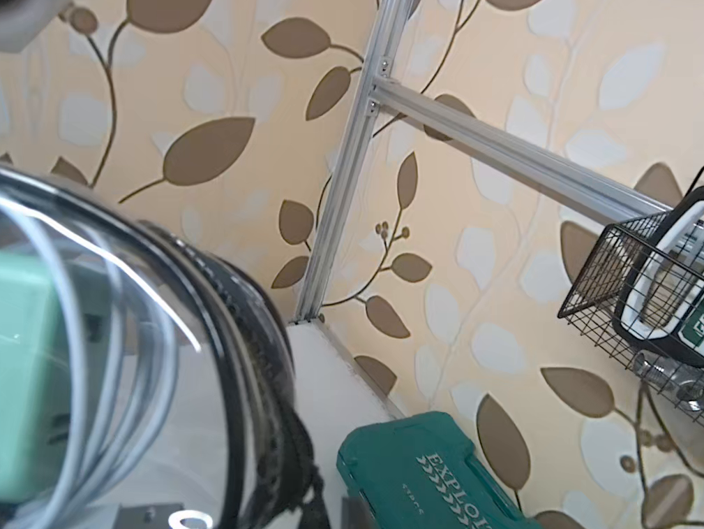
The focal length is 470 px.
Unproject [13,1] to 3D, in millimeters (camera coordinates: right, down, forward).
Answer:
(-89, -64, 117)

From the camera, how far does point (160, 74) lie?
58.5cm

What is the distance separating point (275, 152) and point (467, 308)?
1.216ft

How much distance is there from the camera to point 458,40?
668 millimetres

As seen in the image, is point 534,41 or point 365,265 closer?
point 534,41

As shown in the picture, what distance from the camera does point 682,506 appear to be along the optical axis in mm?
501

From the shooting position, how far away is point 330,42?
28.14 inches

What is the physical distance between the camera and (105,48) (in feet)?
1.752

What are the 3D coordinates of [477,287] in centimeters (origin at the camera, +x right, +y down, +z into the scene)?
(17.4, 2.9, 66.6)

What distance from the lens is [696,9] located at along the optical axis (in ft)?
1.547

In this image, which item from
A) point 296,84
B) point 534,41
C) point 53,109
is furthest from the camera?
point 296,84

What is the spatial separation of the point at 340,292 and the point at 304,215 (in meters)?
0.154

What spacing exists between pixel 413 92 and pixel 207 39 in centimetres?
30.8

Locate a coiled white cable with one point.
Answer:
[121,390]

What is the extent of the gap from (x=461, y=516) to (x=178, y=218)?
1.754ft

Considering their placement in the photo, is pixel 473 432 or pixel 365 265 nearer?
pixel 473 432

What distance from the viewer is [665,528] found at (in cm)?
51.3

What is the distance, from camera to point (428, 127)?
71.5cm
